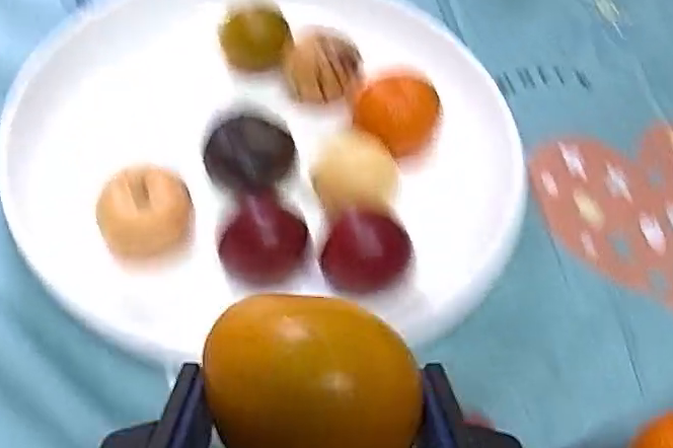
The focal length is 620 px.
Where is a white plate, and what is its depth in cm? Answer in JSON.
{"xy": [67, 226], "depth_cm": 26.4}
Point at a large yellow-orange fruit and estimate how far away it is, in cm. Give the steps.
Position in the image: (312, 395)
Edges: (207, 398), (422, 398)
Size in pixels = 422 − 207 = 215 px
Actual size ≈ 3.7 cm
Distance from the camera = focal length × actual size ÷ size in pixels = 620 × 3.7 ÷ 215 = 10.7 cm
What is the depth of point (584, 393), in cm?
25.9
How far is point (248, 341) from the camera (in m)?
0.10
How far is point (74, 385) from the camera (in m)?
0.23
